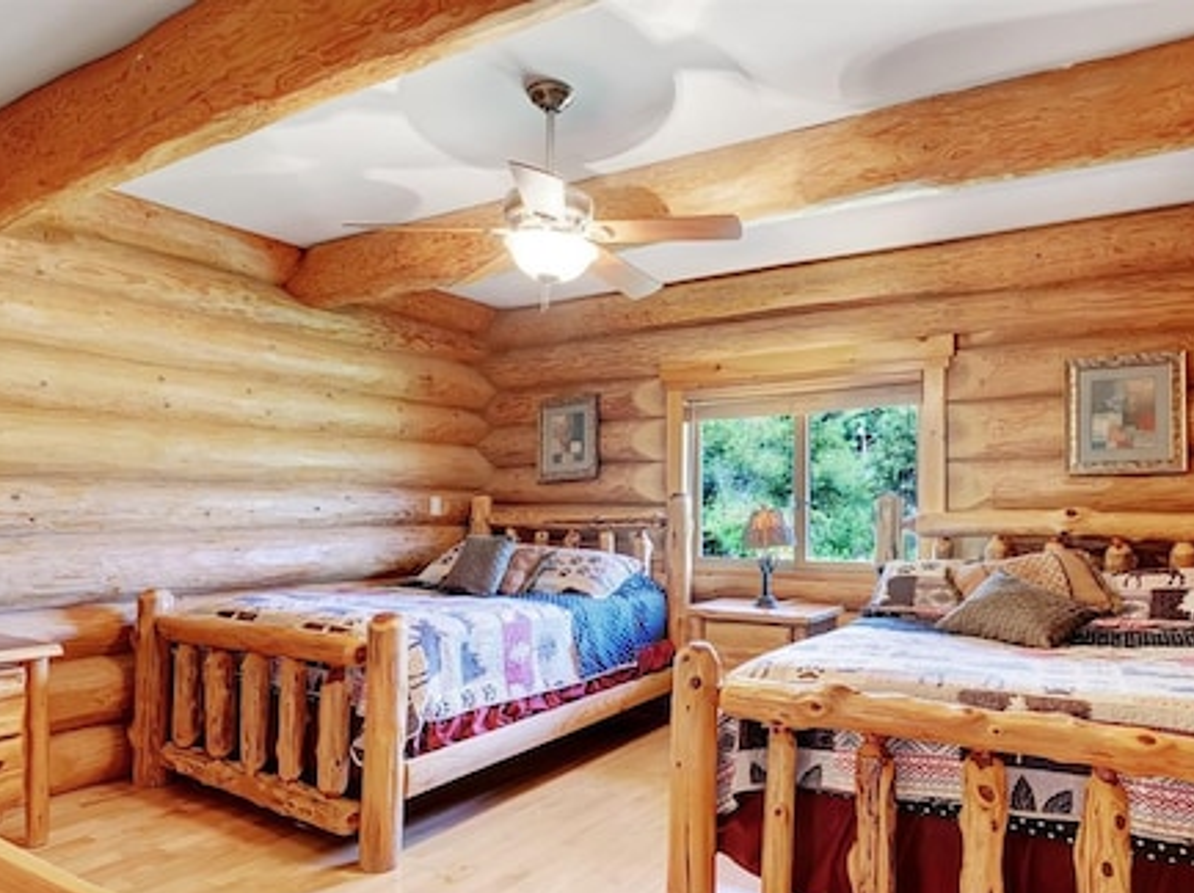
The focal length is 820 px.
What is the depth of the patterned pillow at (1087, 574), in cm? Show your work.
Endpoints: (1054, 541), (1107, 614)
Real size ~ 36.2 cm
Size in the image = sqrt((1107 - 1054)**2 + (614 - 541)**2) = 90 px
Depth = focal length * real size / size in the image = 820 * 36.2 / 90 = 329.8 cm
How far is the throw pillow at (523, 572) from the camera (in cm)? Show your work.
Endpoints: (537, 544), (506, 595)
Real size ~ 32.0 cm
Size in the image = sqrt((537 - 506)**2 + (595 - 544)**2) = 60 px
Depth = focal length * real size / size in the image = 820 * 32.0 / 60 = 437.3 cm
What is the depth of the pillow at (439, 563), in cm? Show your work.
Endpoints: (418, 584), (464, 541)
Real size ~ 36.3 cm
Size in the image = sqrt((464 - 418)**2 + (584 - 541)**2) = 63 px
Depth = focal length * real size / size in the image = 820 * 36.3 / 63 = 472.5 cm
